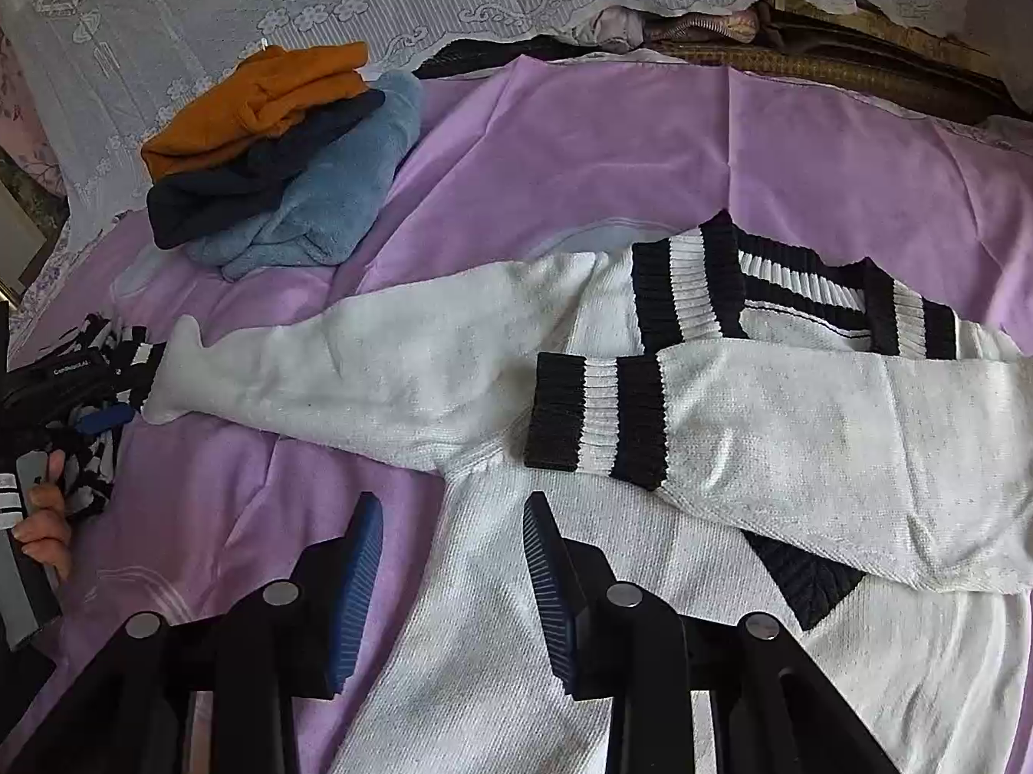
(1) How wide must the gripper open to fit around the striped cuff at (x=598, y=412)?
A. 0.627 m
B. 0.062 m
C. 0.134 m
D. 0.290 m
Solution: B.
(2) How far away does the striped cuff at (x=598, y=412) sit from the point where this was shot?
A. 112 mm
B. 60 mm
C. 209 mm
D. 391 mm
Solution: C.
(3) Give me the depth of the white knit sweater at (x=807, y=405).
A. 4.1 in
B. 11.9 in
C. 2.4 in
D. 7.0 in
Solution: D.
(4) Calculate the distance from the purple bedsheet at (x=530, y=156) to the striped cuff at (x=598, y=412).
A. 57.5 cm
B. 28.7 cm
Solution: B.
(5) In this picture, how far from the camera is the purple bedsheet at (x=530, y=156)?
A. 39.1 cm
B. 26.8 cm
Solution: A.
